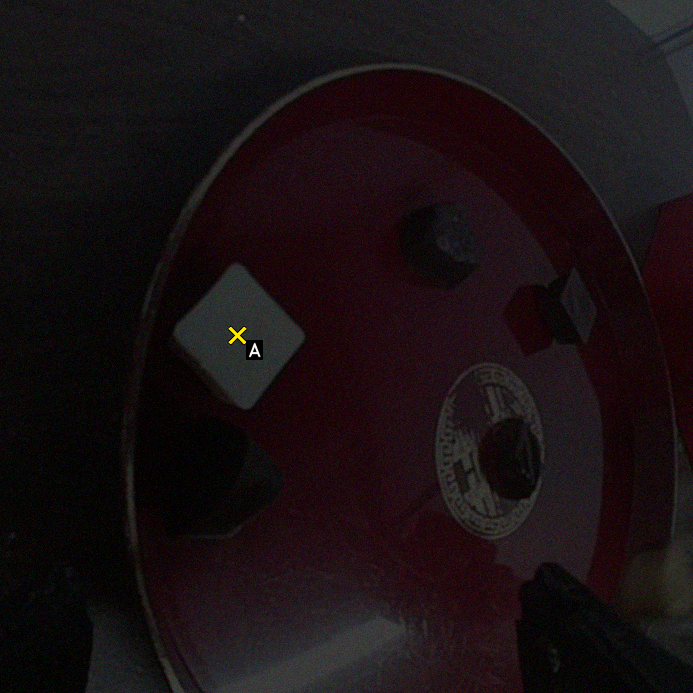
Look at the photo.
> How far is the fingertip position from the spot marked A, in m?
0.066
